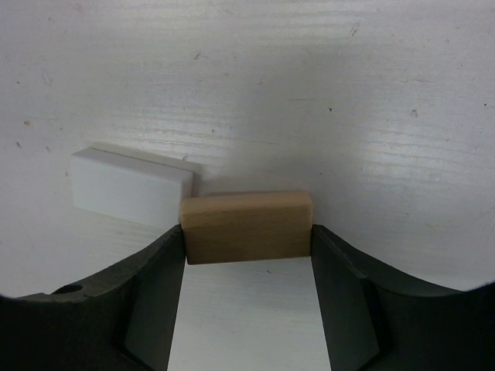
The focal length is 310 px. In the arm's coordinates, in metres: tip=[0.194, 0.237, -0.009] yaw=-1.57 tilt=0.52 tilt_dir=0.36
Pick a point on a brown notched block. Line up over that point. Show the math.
Brown notched block: at (261, 226)
Spot straight below the gripper: (250, 226)
Error right in the image ~ 0.007 m
Error up in the image ~ 0.007 m
Image right, in the arm's axes = (cos(yaw), sin(yaw)) = (cos(-1.57), sin(-1.57)) = (0.001, -1.000)
Image up, in the arm's axes = (-sin(yaw), cos(yaw)) = (1.000, 0.001)
Move = error right * image right + error up * image up = 0.007 * (0.001, -1.000) + 0.007 * (1.000, 0.001) = (0.007, -0.007) m
Target = tip + move = (0.194, 0.237) + (0.007, -0.007) = (0.201, 0.230) m
Distance to move = sqrt(0.007**2 + (-0.007)**2) = 0.010 m
Lined up before the move (within 0.02 m)? 0.010 < 0.02, so yes
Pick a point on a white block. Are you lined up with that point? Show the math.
White block: at (133, 189)
Spot straight below the gripper: (250, 226)
Error right in the image ~ -0.056 m
Error up in the image ~ 0.018 m
Image right, in the arm's axes = (cos(yaw), sin(yaw)) = (cos(-1.57), sin(-1.57)) = (0.001, -1.000)
Image up, in the arm's axes = (-sin(yaw), cos(yaw)) = (1.000, 0.001)
Move = error right * image right + error up * image up = -0.056 * (0.001, -1.000) + 0.018 * (1.000, 0.001) = (0.018, 0.056) m
Target = tip + move = (0.194, 0.237) + (0.018, 0.056) = (0.212, 0.293) m
Distance to move = sqrt(0.018**2 + 0.056**2) = 0.059 m
Lined up (within 0.02 m)? 0.059 >= 0.02, so no
